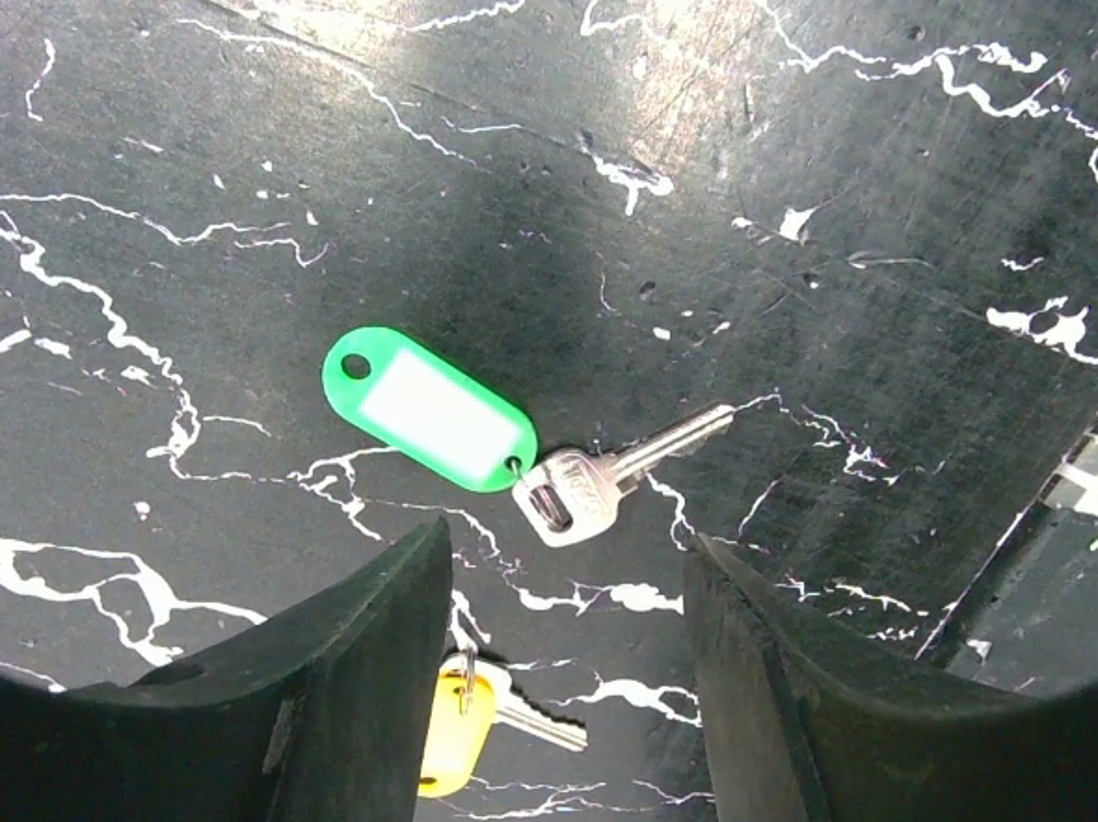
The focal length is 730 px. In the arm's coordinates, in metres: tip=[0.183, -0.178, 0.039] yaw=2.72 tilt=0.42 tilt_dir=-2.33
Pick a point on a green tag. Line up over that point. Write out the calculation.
Green tag: at (388, 385)
Going straight down, the gripper lands at: (547, 494)
Gap right in the picture ≈ -0.032 m
Gap up in the picture ≈ 0.028 m
Picture right, in the arm's axes = (cos(yaw), sin(yaw)) = (cos(2.72), sin(2.72)) = (-0.912, 0.409)
Picture up, in the arm's axes = (-sin(yaw), cos(yaw)) = (-0.409, -0.912)
Move = gap right × picture right + gap up × picture up = -0.032 × (-0.912, 0.409) + 0.028 × (-0.409, -0.912) = (0.018, -0.039) m
Target = tip + move = (0.183, -0.178) + (0.018, -0.039) = (0.201, -0.217) m
Distance to move = √(0.018² + (-0.039)²) = 0.043 m
Lined up before moving (within 0.02 m)? 0.043 ≥ 0.02, so no
